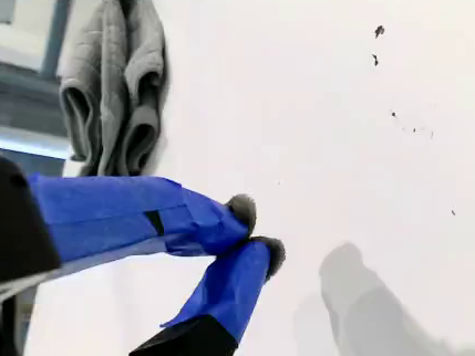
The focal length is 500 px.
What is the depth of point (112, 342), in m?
0.342
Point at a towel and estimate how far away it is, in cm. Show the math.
Pixel: (113, 79)
Opposite edges: (62, 79), (163, 79)
Size in the image = 163 − 62 = 101 px
Real size ≈ 6.9 cm
Distance = focal length × real size / size in the image = 500 × 6.9 / 101 = 34.2 cm
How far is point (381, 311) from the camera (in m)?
0.135
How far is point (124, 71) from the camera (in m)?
0.353
